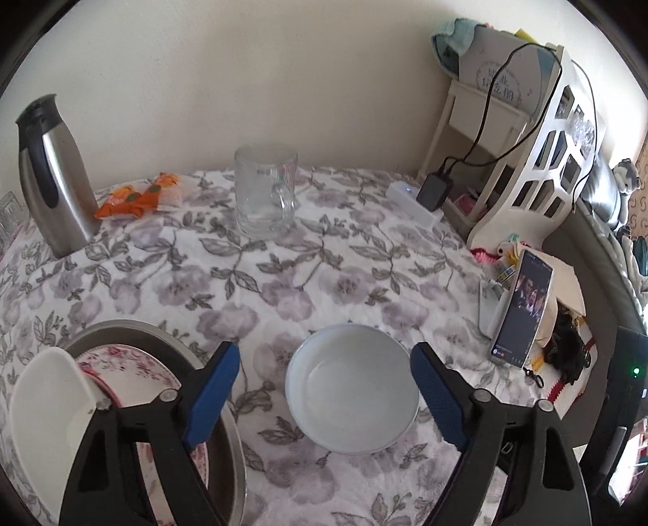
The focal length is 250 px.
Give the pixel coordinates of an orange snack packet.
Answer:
[137,196]

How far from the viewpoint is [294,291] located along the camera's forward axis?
0.292m

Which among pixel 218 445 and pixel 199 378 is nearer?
pixel 199 378

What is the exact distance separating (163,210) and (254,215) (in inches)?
6.65

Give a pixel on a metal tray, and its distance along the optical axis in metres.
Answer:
[170,344], 0.173 metres

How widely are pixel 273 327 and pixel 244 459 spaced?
0.486 feet

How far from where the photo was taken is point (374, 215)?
416 millimetres

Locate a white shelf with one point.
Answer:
[543, 133]

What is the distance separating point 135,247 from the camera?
28.4 centimetres

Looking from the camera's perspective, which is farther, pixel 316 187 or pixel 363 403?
pixel 316 187

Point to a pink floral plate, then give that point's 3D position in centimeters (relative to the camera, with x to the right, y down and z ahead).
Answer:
[133, 363], at (-17.1, 7.7, 16.6)

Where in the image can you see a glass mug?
(266,191)

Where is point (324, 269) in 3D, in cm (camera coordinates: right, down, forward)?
(0.1, -1.2, 31.7)

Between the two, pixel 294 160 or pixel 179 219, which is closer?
pixel 294 160

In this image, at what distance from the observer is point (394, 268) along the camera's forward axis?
34.4 cm

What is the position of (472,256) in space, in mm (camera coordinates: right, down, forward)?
(278, -40, 403)

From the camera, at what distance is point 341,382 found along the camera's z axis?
21.4 centimetres

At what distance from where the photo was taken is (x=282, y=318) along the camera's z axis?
0.268 metres

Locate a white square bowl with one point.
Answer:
(45, 408)

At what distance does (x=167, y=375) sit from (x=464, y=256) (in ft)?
1.524

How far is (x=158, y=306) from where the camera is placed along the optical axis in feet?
0.805

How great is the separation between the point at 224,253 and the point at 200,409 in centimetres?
26.2

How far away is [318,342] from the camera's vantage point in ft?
0.691
